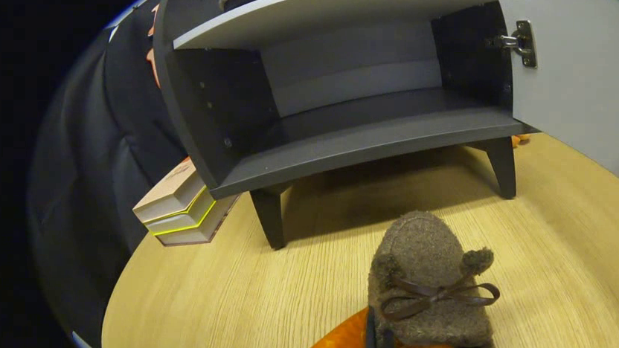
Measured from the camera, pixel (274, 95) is 44.9 centimetres away.
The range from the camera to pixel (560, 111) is 10.9 centimetres.
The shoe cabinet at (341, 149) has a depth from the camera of 21.4 centimetres.
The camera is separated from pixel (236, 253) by 32.1 centimetres.
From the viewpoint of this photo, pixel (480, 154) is 31.9 centimetres away.
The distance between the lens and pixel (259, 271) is 27.1 centimetres.
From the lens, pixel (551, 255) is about 12.7 centimetres away.
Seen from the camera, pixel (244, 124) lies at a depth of 32.2 centimetres.
